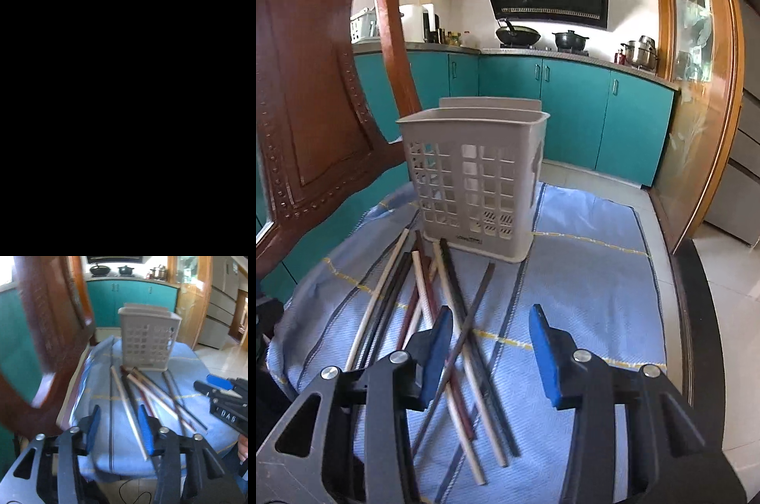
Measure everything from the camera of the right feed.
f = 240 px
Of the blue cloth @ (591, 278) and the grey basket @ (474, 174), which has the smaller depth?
The grey basket.
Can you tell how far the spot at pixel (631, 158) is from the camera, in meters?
Somewhere near 1.38 m.
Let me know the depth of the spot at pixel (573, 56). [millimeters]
Close to 1059 mm.
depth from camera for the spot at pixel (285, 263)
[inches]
About 17 in.
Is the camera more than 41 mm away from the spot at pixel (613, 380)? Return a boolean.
True
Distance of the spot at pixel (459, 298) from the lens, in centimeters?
Depth: 23 cm.
